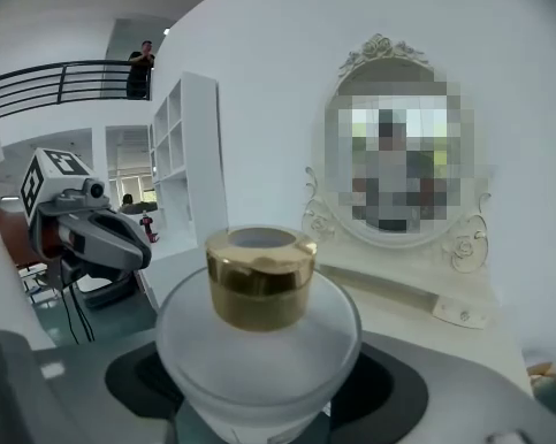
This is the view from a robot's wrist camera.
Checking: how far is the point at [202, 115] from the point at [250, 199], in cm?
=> approximately 66.1cm
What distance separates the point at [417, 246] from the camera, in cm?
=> approximately 48.7cm
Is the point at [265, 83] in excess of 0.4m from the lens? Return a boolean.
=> true
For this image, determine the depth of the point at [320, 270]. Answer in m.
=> approximately 0.632m
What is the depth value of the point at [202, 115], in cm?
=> approximately 101.4cm
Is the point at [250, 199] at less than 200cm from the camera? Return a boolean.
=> true
